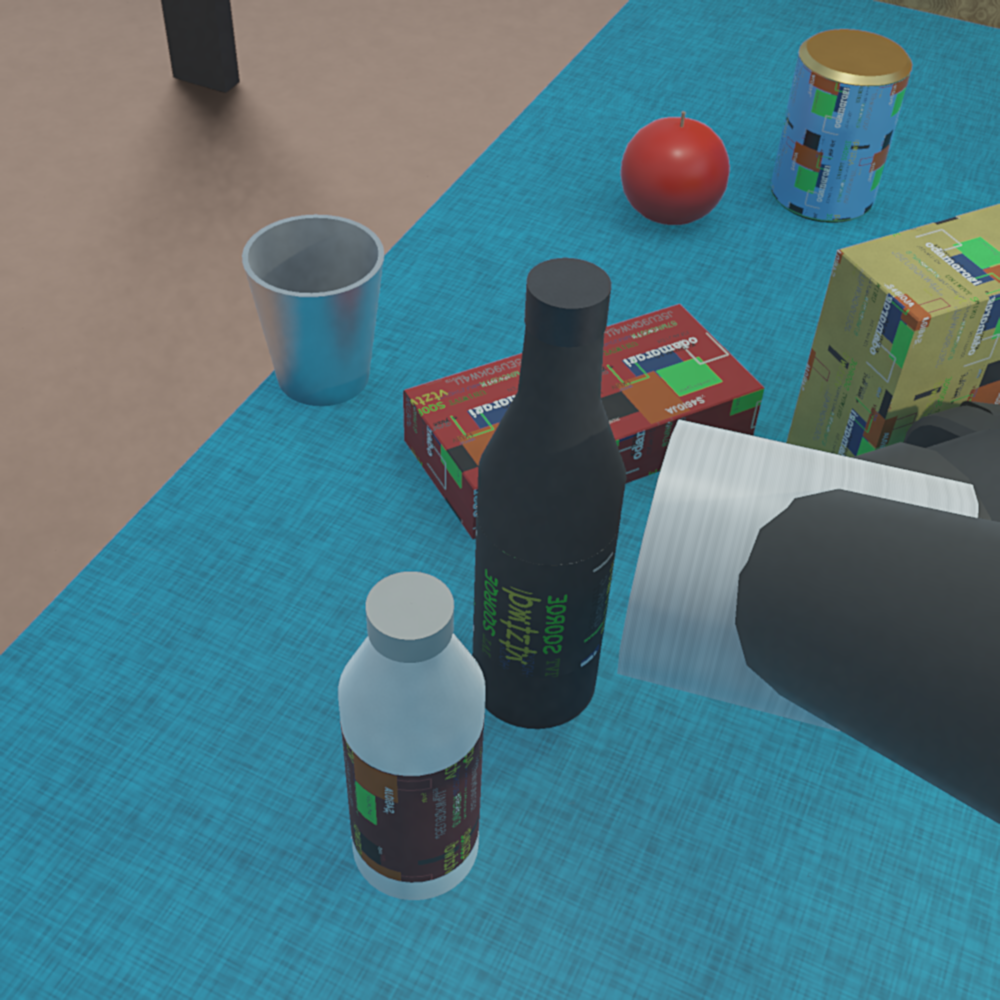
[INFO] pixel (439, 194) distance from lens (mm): 2563
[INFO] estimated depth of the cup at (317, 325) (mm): 693
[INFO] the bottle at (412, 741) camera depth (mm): 452
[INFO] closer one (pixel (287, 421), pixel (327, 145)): pixel (287, 421)
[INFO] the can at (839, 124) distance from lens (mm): 842
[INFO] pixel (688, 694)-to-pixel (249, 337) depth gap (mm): 1615
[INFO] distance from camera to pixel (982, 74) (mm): 1062
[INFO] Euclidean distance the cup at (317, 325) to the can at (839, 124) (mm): 386
